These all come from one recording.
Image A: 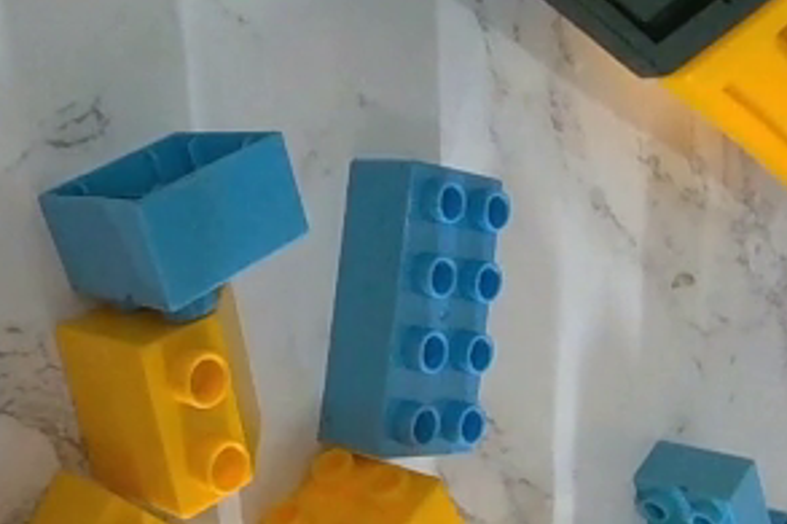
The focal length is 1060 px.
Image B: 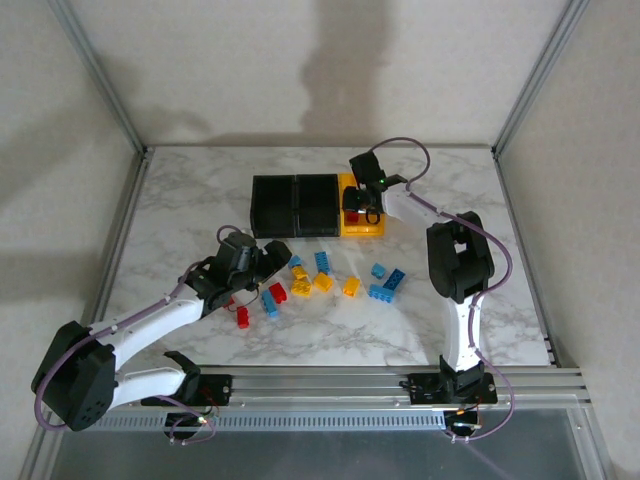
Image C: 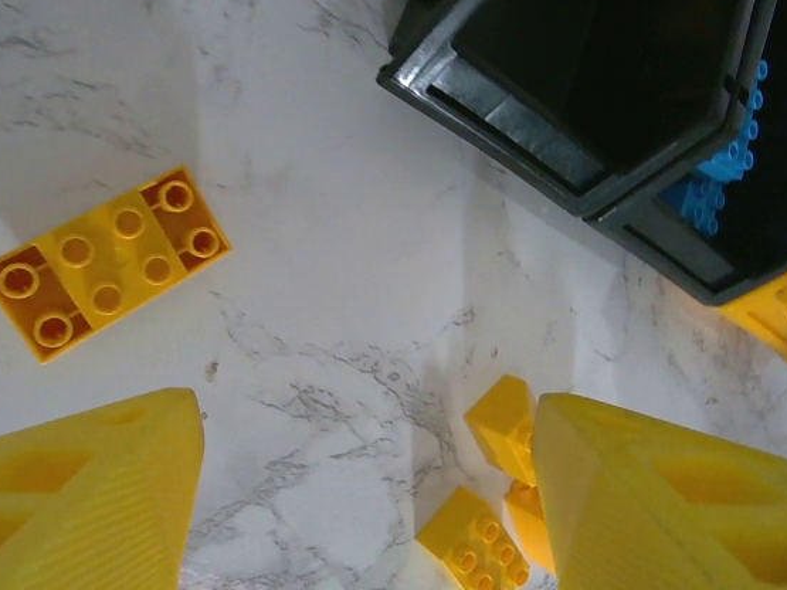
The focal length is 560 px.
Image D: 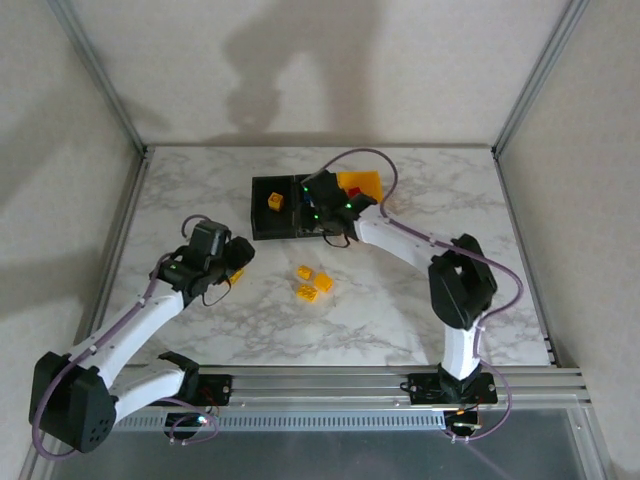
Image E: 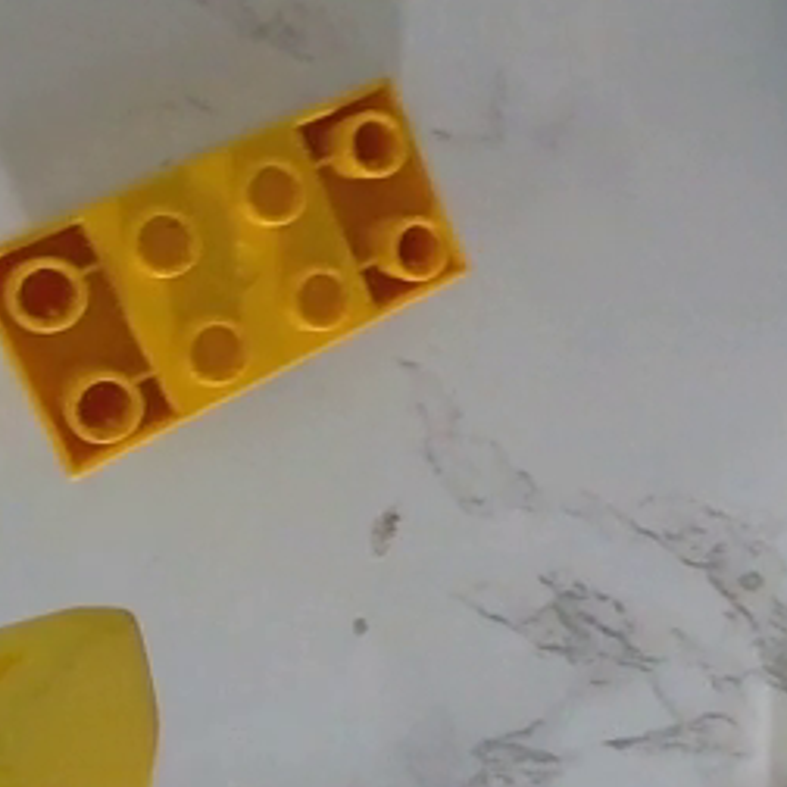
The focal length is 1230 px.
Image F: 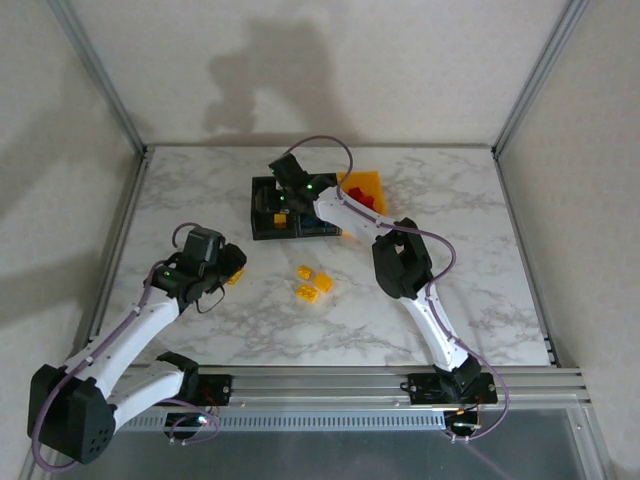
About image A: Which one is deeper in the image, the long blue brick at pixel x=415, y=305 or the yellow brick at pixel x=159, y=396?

long blue brick

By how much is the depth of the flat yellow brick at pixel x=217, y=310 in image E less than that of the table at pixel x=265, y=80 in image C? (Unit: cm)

3.8

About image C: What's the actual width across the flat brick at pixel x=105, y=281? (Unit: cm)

3.1

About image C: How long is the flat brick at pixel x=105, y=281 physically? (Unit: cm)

6.2

